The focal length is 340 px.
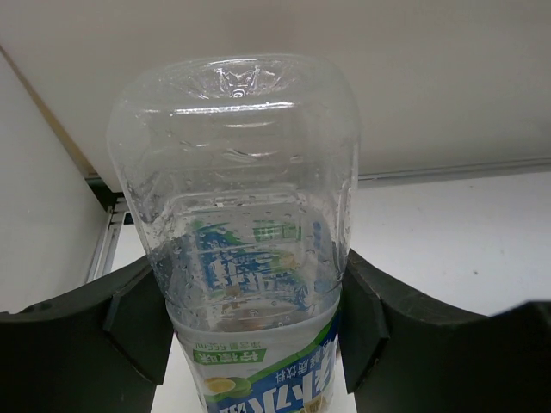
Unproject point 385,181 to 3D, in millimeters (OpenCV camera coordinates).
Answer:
(260, -62, 755)

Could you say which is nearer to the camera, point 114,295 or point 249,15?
point 114,295

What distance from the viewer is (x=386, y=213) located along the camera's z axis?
2.316 ft

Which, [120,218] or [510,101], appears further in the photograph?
[120,218]

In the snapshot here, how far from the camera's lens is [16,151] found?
553mm

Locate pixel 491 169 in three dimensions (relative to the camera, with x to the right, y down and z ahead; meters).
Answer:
(0.494, -0.090, 0.743)

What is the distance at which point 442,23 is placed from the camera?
50.7 centimetres

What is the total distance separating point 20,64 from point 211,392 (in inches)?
25.65

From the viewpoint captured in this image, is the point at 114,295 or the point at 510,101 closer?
the point at 114,295

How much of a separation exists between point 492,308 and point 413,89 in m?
0.41

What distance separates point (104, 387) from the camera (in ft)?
0.25

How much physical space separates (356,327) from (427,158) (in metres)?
0.73

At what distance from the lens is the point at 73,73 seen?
55.9 cm

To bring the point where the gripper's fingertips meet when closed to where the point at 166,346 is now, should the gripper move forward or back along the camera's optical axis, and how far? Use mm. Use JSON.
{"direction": "back", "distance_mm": 30}

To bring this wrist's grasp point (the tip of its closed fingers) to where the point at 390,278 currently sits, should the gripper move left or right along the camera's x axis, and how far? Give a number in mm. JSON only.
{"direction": "right", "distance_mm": 41}

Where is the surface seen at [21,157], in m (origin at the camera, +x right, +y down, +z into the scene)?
(-0.416, -0.087, 0.561)

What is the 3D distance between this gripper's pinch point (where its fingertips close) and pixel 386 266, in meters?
0.55

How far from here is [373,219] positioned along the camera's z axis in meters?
0.70

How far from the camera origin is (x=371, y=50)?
540 mm

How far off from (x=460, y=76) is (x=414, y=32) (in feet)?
0.43

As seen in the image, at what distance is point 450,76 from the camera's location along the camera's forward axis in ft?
1.91

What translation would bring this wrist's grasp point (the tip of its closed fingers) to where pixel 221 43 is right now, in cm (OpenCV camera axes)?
(-6.8, -27.6, 37.5)

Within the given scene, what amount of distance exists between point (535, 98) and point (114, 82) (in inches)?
30.01

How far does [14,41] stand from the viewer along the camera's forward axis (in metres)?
0.52

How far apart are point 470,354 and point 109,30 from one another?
23.73 inches

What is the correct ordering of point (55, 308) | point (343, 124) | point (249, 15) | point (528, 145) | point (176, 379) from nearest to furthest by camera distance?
1. point (55, 308)
2. point (249, 15)
3. point (176, 379)
4. point (343, 124)
5. point (528, 145)

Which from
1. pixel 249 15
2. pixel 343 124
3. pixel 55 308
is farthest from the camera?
pixel 343 124
